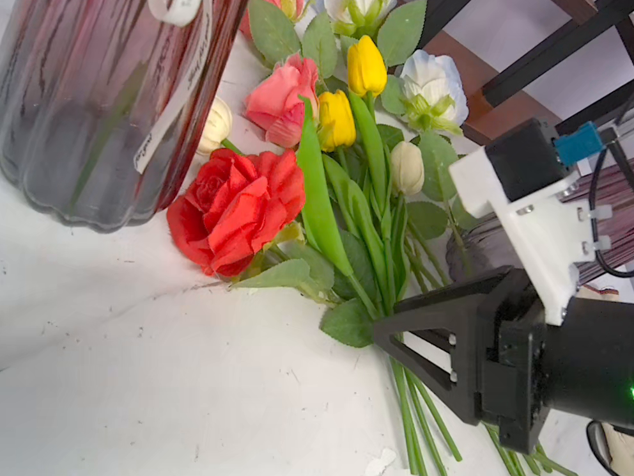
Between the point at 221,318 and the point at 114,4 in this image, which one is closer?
the point at 114,4

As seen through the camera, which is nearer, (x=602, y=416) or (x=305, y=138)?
(x=602, y=416)

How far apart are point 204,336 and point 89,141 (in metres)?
0.12

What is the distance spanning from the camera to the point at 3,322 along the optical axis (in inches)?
7.47

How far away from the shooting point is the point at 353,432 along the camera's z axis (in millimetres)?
291

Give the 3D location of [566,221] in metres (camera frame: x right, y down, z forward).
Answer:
(0.116, -0.006, 0.218)

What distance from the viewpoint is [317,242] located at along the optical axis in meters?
0.30

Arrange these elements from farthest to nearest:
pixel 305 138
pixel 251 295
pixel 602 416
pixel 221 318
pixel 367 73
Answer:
pixel 367 73, pixel 305 138, pixel 251 295, pixel 221 318, pixel 602 416

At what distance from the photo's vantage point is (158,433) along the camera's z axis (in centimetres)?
21.3

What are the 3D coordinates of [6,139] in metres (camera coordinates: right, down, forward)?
(-0.145, -0.043, 0.190)

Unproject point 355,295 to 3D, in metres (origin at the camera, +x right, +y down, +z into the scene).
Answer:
(0.027, 0.041, 0.327)

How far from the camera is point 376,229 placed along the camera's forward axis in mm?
351

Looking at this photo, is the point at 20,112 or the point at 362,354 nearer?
the point at 20,112

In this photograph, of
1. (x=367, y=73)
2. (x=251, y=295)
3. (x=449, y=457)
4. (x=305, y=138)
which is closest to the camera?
(x=251, y=295)

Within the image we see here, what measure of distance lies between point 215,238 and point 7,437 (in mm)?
132

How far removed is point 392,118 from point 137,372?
1.224ft

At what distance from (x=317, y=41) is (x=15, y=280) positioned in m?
0.31

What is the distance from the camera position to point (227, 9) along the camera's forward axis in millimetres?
156

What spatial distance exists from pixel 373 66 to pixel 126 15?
0.29m

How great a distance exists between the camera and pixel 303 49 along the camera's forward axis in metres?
0.39

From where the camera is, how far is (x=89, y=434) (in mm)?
193

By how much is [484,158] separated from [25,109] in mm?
211

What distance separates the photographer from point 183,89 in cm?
15.9
